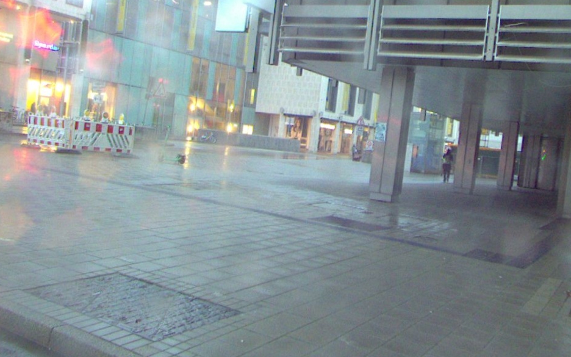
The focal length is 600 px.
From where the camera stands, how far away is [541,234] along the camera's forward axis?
37.7 feet

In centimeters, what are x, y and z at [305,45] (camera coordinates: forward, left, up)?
(1473, -52, 316)

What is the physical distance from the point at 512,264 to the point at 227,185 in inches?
306

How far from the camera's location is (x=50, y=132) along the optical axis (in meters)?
19.9

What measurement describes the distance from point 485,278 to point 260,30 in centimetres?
1082

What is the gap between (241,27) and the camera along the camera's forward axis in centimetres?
1643

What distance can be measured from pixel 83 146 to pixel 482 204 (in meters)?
12.5

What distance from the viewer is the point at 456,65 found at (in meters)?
12.8

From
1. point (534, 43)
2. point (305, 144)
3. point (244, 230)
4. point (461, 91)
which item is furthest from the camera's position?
point (305, 144)

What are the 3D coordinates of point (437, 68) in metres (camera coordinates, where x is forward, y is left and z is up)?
(13.31, -3.44, 2.39)

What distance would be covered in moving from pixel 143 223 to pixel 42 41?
51540 mm

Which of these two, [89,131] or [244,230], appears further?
[89,131]

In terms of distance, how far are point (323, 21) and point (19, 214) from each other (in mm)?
8841

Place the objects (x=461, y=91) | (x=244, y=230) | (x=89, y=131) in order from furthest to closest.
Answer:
(x=89, y=131) > (x=461, y=91) > (x=244, y=230)

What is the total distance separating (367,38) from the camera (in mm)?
12711

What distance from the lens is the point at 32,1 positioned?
49466 mm

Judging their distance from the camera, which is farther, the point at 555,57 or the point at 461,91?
the point at 461,91

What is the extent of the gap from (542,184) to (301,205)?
84.1 ft

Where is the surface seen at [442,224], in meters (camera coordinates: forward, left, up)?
(11.42, -3.02, -0.85)

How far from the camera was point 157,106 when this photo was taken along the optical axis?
20.6 m

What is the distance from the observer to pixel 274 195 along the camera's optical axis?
523 inches

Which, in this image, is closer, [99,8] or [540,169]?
[540,169]

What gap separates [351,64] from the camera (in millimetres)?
14468
